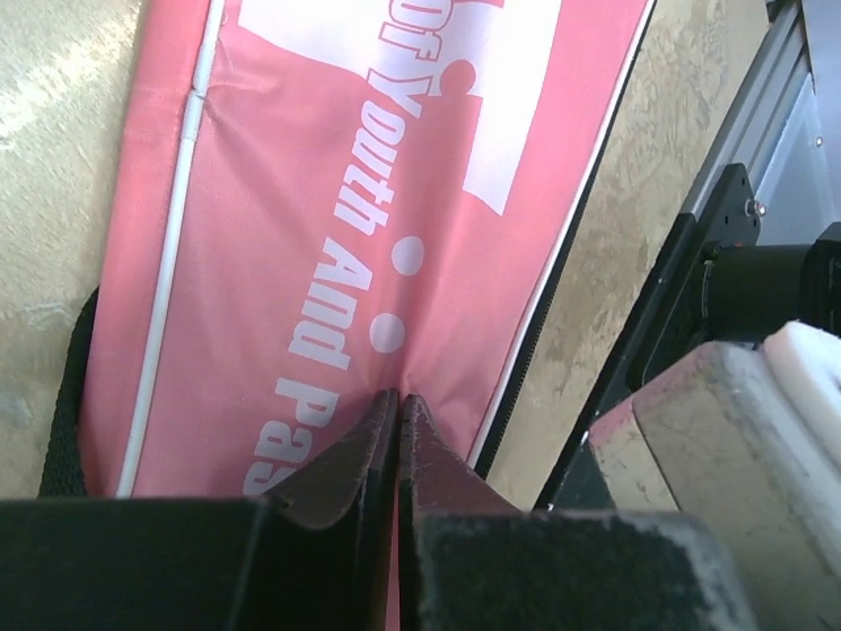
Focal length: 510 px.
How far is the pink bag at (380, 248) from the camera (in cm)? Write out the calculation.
Physical span ~ 13.4 cm
Edges: (108, 248), (567, 248)
Span in the image = 567 - 108 = 459 px
Distance = focal length * physical span / span in the image = 510 * 13.4 / 459 = 14.9 cm
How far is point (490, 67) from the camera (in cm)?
15.3
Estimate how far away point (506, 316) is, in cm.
16.3
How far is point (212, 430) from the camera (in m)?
0.136
